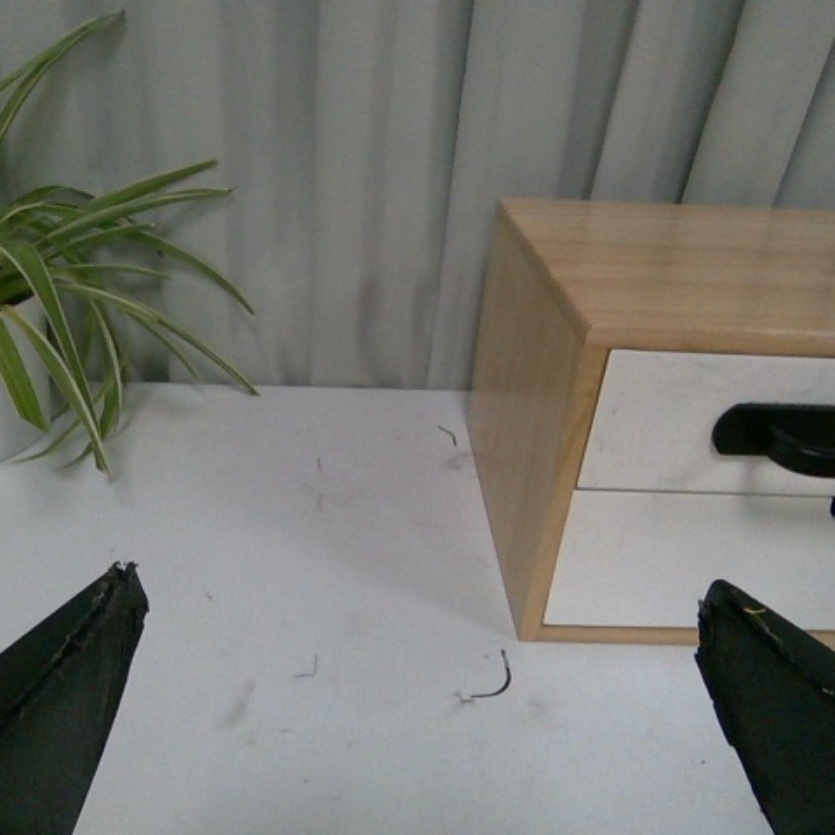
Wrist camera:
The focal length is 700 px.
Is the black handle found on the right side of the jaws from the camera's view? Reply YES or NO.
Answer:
YES
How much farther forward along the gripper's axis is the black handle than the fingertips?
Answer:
Estimated 206 millimetres.
